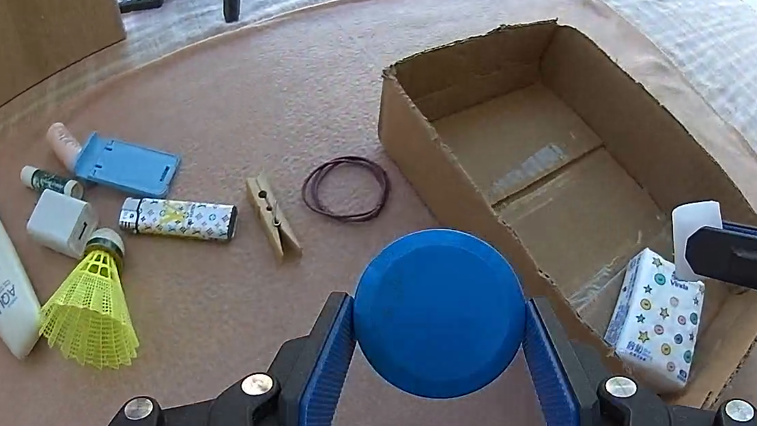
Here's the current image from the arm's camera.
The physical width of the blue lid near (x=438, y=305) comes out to 0.048 m.
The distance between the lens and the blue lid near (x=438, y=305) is 0.111 m.
